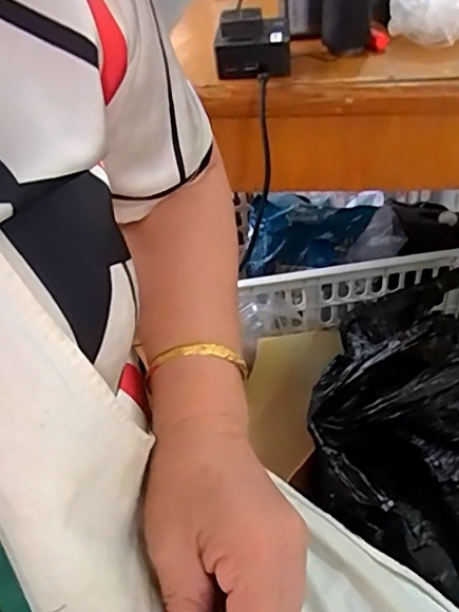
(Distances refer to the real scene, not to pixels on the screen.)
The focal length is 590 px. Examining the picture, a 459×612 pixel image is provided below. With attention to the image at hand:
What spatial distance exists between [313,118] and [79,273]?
16.89 inches

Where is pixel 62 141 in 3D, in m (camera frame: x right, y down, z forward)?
(-0.055, -0.054, 0.199)

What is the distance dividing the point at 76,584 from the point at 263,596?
7.9 centimetres

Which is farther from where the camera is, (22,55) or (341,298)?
(341,298)

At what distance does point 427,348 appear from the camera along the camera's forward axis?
29.20 inches

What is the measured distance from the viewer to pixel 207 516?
263 millimetres

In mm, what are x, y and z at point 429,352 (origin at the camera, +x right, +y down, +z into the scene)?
(256, 60, 740)

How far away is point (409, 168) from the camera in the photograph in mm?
595

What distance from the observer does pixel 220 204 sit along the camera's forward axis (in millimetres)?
386

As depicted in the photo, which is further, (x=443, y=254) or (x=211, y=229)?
(x=443, y=254)

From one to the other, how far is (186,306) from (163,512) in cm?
11.8

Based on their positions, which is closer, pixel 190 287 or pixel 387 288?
pixel 190 287

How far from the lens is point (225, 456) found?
0.293 m

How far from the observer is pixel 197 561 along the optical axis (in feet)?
0.889

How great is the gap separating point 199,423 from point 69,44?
0.188 meters

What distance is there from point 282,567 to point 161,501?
0.066 meters

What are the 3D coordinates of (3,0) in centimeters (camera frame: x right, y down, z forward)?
(-6.9, -9.3, 18.6)

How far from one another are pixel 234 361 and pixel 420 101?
34.3 cm

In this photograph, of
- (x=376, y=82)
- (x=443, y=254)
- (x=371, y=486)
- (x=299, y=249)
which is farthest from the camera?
(x=299, y=249)

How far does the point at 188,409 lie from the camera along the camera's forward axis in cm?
31.4

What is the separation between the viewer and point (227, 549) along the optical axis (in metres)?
0.253

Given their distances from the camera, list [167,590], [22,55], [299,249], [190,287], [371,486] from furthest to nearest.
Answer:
[299,249], [371,486], [190,287], [167,590], [22,55]

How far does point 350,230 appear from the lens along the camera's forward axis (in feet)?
2.993
